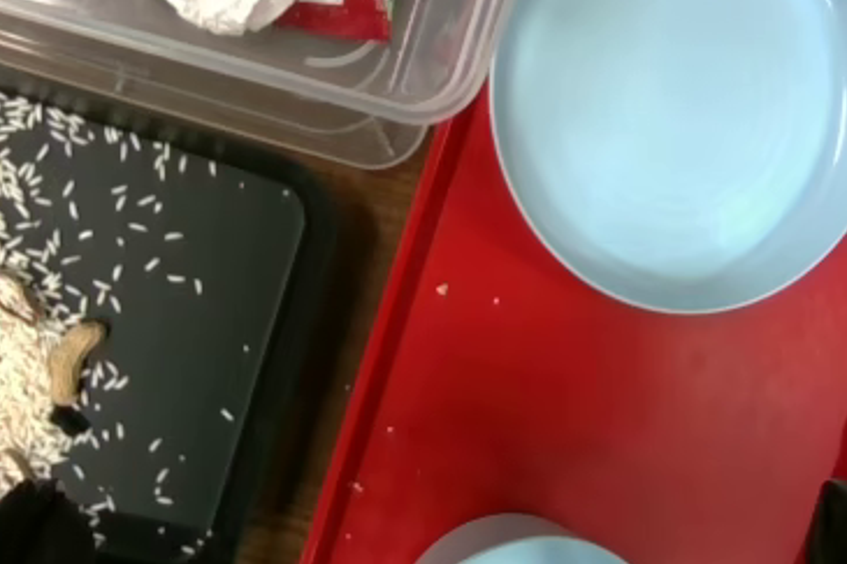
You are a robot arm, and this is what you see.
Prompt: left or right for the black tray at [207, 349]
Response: left

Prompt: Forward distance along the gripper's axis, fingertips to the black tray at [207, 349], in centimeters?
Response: about 18.4 centimeters

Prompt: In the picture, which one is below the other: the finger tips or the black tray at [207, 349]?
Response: the finger tips

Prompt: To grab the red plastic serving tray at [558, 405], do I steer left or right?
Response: right

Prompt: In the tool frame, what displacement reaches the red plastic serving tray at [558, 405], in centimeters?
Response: right by 4.9 centimeters, down by 13.6 centimeters and forward by 20.3 centimeters

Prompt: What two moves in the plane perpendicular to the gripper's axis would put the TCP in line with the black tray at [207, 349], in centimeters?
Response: left by 9.6 centimeters and down by 9.4 centimeters

